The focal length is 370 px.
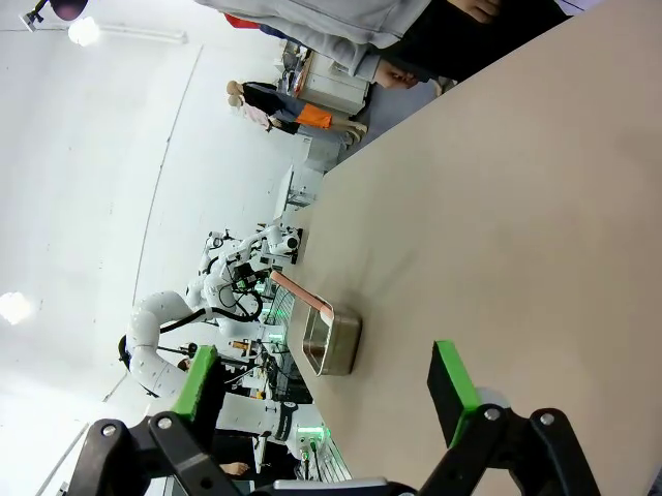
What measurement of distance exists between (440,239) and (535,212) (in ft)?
0.534

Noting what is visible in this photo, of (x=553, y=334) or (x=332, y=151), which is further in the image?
(x=332, y=151)

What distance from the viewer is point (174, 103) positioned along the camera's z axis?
439.5cm

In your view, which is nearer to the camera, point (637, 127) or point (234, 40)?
point (637, 127)

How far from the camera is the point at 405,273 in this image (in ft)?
1.728

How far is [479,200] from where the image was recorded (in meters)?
0.389

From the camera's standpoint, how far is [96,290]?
431.7 centimetres

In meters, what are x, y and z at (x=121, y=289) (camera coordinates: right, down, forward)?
(-2.800, 0.478, 4.422)

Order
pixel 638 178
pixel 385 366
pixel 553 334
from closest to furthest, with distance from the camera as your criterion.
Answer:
pixel 638 178 → pixel 553 334 → pixel 385 366

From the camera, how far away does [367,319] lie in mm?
621

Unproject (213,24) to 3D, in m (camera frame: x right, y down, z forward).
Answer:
(-1.514, -2.904, 3.974)

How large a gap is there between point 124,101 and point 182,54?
3.339ft

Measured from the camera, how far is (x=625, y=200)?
0.678ft

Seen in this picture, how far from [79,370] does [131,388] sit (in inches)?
34.04

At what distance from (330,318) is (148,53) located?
5218mm

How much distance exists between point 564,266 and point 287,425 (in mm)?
996

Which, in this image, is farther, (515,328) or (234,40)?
(234,40)

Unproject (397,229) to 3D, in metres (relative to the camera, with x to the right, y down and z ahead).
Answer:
(0.102, -0.038, 0.587)

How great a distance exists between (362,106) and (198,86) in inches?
88.84

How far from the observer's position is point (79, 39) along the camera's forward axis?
2.481 metres

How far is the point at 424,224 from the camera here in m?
0.502

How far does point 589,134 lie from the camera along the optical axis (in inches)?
9.68

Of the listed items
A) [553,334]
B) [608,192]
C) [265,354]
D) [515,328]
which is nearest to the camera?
[608,192]
